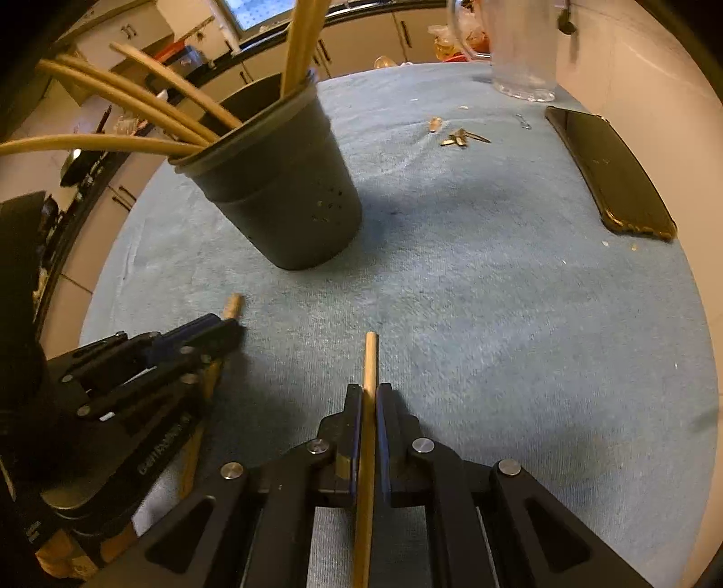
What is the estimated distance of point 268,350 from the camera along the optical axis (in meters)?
0.152

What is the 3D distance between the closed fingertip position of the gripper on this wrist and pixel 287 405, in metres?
0.044

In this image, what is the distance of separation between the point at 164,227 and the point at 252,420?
268 millimetres

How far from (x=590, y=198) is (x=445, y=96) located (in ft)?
0.609

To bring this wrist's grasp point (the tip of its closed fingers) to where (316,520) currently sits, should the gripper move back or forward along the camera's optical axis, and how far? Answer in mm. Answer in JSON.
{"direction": "back", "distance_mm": 19}

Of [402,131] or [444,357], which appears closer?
[444,357]

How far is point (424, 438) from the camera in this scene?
3.23 inches

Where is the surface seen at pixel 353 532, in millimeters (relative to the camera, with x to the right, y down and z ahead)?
(-6, 101, 105)

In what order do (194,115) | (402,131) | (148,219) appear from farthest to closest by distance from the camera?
(148,219) → (402,131) → (194,115)

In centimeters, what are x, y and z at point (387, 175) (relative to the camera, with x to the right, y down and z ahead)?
(1.5, -10.4, 18.1)

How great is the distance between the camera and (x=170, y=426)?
0.080 m

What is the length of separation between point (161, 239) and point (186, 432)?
263 mm

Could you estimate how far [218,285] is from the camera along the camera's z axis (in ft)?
0.602

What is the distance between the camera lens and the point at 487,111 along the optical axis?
0.189 meters

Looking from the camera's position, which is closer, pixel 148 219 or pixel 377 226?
pixel 377 226

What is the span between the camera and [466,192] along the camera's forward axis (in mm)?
159

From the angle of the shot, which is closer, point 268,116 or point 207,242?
point 268,116

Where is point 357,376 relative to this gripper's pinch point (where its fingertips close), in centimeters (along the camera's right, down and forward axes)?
(-0.5, -0.9, 0.4)

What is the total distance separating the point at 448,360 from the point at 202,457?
15.7 cm

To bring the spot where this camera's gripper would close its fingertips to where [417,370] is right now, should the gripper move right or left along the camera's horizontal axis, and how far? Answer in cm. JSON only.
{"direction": "right", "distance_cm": 2.3}

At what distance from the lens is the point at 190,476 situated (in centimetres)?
12.9

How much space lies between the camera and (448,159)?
6.83 inches

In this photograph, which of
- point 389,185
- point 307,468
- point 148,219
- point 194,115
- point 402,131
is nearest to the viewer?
point 307,468

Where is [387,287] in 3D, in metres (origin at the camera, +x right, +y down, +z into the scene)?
(0.011, -0.017, 0.147)

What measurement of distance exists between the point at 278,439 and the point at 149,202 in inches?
16.86

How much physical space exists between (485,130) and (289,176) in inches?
7.11

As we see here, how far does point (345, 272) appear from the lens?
158 millimetres
